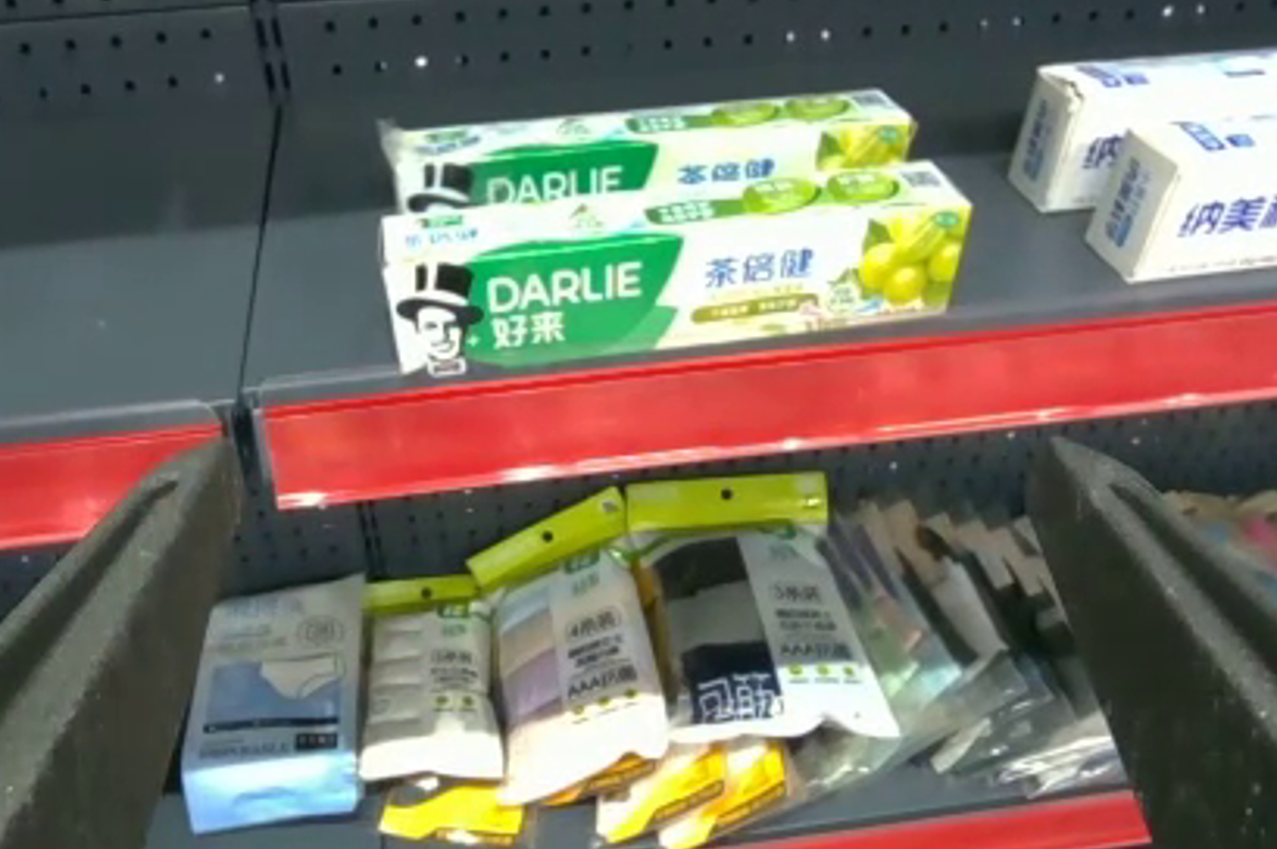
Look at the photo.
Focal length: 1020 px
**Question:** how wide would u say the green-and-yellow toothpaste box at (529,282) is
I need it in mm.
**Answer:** approximately 59 millimetres

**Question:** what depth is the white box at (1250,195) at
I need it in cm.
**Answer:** approximately 39.7 centimetres

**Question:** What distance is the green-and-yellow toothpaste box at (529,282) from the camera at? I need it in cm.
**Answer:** approximately 38.2 centimetres

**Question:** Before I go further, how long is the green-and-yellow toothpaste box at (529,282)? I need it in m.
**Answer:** approximately 0.223 metres

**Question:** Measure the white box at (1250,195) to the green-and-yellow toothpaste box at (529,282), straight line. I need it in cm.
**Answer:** approximately 28.8 centimetres

